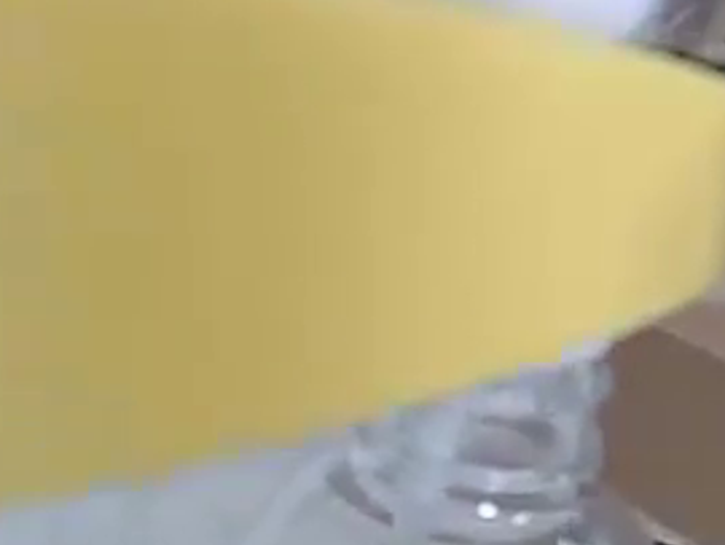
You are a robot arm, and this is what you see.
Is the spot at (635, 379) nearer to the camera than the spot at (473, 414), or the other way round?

spot at (473, 414)

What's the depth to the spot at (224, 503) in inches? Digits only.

8.8

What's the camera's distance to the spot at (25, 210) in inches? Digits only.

2.1

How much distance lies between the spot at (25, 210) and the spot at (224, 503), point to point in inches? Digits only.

7.0

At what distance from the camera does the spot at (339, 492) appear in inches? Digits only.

4.2

